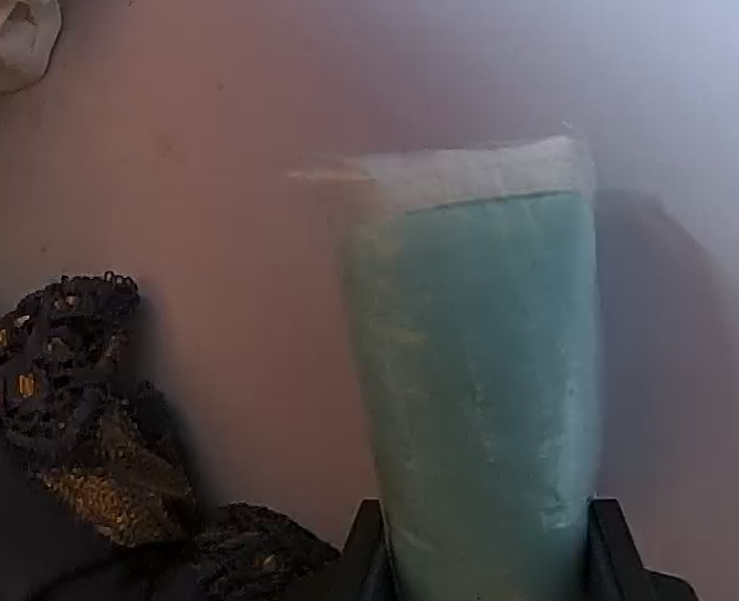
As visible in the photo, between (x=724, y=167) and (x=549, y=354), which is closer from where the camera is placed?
(x=549, y=354)

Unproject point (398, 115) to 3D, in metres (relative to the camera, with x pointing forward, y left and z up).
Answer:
(0.133, -0.005, 0.037)

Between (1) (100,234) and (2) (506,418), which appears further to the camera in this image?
(1) (100,234)

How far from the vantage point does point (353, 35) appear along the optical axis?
0.441 feet

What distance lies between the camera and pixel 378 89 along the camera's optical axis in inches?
5.25

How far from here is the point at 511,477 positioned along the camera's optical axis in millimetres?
87

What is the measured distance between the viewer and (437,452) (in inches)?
3.47

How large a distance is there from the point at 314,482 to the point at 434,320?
7.0 cm

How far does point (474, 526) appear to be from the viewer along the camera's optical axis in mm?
89

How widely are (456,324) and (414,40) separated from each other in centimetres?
7.4

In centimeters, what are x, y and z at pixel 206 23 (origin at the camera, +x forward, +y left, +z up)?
(14.1, 3.8, 6.1)

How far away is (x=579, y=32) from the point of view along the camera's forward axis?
126 mm

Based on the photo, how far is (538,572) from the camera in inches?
3.56

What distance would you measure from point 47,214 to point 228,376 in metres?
0.061

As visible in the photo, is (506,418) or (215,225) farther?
(215,225)

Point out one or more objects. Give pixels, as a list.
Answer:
- clear plastic sleeve [480,364]

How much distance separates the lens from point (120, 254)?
14.5cm

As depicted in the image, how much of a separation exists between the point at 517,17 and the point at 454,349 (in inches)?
3.13
